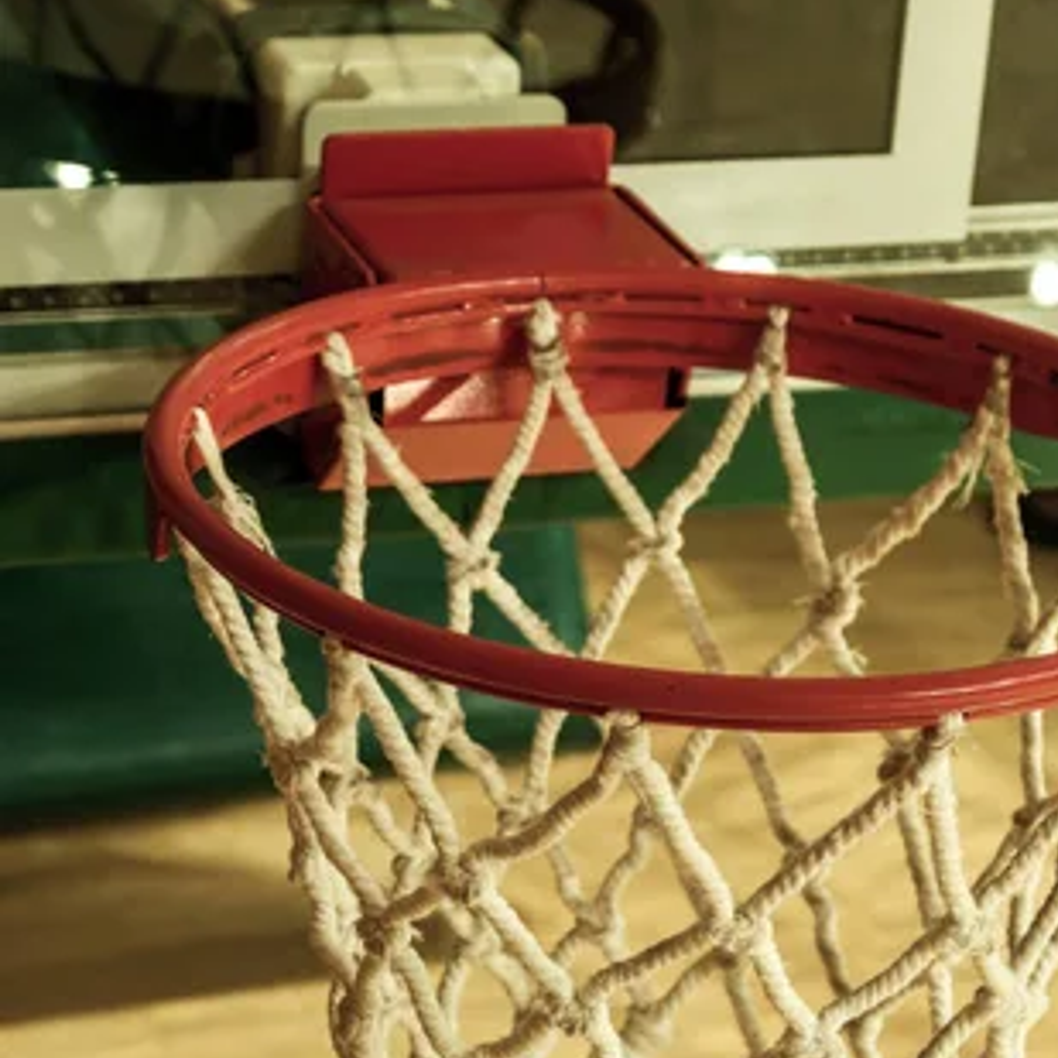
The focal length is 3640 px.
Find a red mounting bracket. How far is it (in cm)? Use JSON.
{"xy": [487, 244], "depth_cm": 170.1}
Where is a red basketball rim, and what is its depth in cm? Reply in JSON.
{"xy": [710, 340], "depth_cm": 167.0}
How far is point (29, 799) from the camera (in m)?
2.164
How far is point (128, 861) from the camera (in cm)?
214.7
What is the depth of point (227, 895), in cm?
211.5
